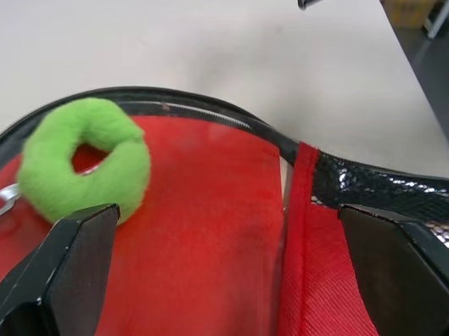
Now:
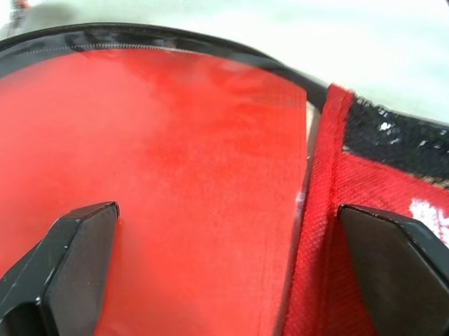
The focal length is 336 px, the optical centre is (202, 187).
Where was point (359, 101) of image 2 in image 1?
[323, 155]
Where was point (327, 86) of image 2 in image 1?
[297, 142]
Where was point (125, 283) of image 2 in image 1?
[152, 323]
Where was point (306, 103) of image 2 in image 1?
[280, 159]
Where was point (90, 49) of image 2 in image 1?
hidden
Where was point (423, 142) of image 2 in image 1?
[373, 192]
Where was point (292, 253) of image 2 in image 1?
[276, 291]
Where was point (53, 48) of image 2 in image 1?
hidden
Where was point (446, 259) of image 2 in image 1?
on the gripper
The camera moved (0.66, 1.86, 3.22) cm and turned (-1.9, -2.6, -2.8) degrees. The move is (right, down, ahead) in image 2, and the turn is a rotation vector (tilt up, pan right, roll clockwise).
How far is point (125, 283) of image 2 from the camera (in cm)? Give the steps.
Match in image 1: (152, 323)
Lens distortion: small
Without the rotation = (152, 323) rotated by (1.9, 2.6, 2.8) degrees = (162, 307)
Disparity in x = 162 - 125 = 37 px
Pixels from centre = 162 - 202 = -40 px
Depth = (focal length * move right - pixels from centre * move ahead) / disparity = (336 * 0.66 - (-40) * 3.22) / 37 = (221.76 - (-128.8)) / 37 = 350.56 / 37 = 9.5 cm
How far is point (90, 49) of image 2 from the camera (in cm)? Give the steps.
Match in image 1: hidden, so can't triangulate
Estimated depth ≈ 16.1 cm
